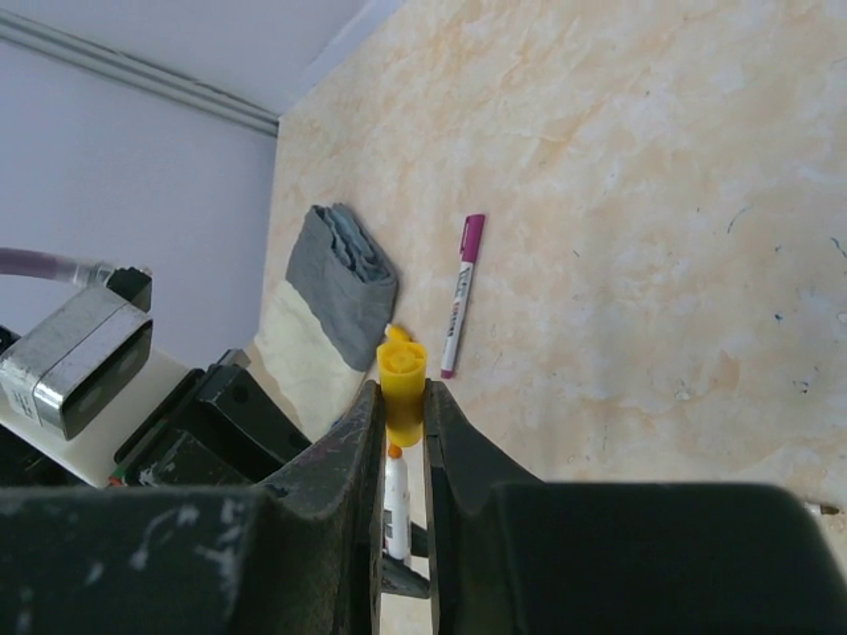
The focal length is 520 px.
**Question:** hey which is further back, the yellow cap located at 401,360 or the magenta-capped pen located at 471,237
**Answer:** the magenta-capped pen

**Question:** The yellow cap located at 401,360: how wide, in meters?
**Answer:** around 0.010 meters

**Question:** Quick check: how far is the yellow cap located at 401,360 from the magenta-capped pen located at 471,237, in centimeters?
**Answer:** around 31.8 centimeters

